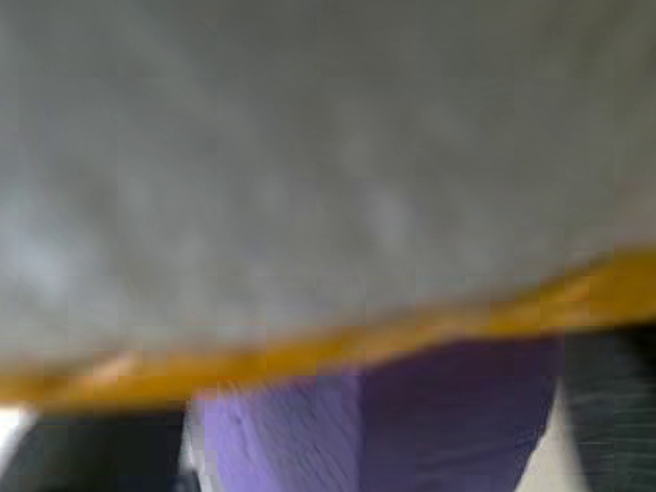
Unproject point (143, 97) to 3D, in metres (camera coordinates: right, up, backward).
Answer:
(-0.015, 0.012, -0.051)

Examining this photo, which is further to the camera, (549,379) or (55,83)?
(549,379)

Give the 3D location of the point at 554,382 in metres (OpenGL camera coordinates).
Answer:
(0.031, -0.019, -0.084)

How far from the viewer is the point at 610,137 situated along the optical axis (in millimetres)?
61

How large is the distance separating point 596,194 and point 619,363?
2.3cm

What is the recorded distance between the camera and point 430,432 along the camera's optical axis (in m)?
0.08

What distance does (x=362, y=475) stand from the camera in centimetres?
8.5

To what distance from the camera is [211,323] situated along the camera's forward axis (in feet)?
0.20

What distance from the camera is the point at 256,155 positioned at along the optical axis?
0.179 ft

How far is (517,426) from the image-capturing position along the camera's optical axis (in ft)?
0.28

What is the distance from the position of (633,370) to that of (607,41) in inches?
1.50

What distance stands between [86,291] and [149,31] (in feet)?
0.08

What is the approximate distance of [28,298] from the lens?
5.7cm

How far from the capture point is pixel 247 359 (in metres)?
0.06

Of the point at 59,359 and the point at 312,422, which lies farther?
the point at 312,422

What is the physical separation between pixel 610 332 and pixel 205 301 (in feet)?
0.16

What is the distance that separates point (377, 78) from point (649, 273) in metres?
0.04

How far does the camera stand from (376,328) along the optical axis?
6.4 centimetres

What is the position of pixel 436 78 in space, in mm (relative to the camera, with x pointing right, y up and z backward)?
(10, 15, -55)

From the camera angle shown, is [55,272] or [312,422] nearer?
[55,272]

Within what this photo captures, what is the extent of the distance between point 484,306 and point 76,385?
1.69 inches
